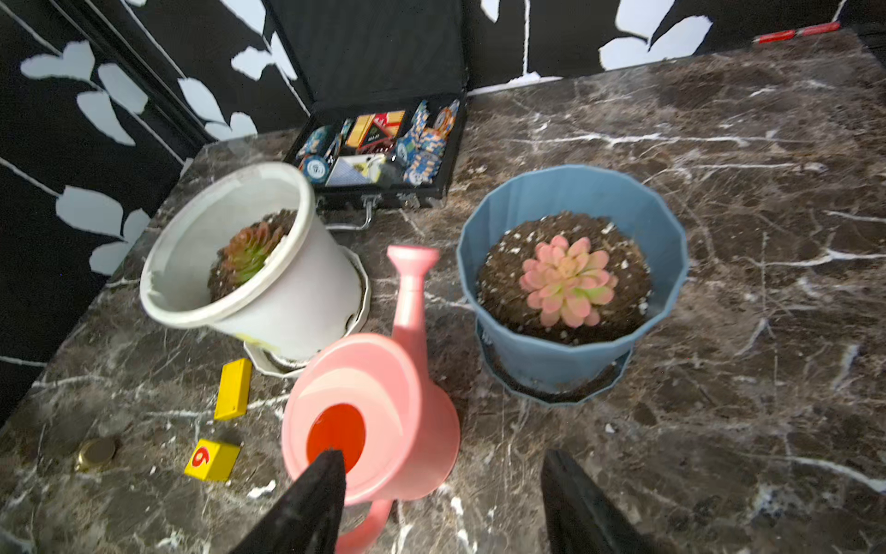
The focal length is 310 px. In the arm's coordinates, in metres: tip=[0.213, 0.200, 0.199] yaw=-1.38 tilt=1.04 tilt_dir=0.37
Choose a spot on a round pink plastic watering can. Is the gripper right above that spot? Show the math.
Round pink plastic watering can: pixel (367, 406)
Going straight down, the gripper lands at: (509, 478)
Gap right in the image ≈ -0.068 m
Gap up in the image ≈ 0.032 m
Image right, in the arm's axes = (cos(yaw), sin(yaw)) = (cos(-1.38), sin(-1.38)) = (0.190, -0.982)
Image up, in the arm's axes = (-sin(yaw), cos(yaw)) = (0.982, 0.190)
Move = gap right × image right + gap up × image up = -0.068 × (0.190, -0.982) + 0.032 × (0.982, 0.190) = (0.019, 0.073) m
New position = tip + move = (0.213, 0.200) + (0.019, 0.073) = (0.232, 0.273) m
Length of the move = √(0.019² + 0.073²) = 0.075 m
Lined up (within 0.02 m)? 0.075 ≥ 0.02, so no
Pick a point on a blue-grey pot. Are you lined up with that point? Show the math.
Blue-grey pot: pixel (515, 202)
Going straight down, the gripper lands at: (509, 478)
Gap right in the image ≈ 0.036 m
Gap up in the image ≈ 0.180 m
Image right, in the arm's axes = (cos(yaw), sin(yaw)) = (cos(-1.38), sin(-1.38)) = (0.190, -0.982)
Image up, in the arm's axes = (-sin(yaw), cos(yaw)) = (0.982, 0.190)
Move = gap right × image right + gap up × image up = 0.036 × (0.190, -0.982) + 0.180 × (0.982, 0.190) = (0.184, -0.001) m
New position = tip + move = (0.213, 0.200) + (0.184, -0.001) = (0.397, 0.199) m
Length of the move = √(0.184² + (-0.001)²) = 0.184 m
Lined up (within 0.02 m)? 0.184 ≥ 0.02, so no
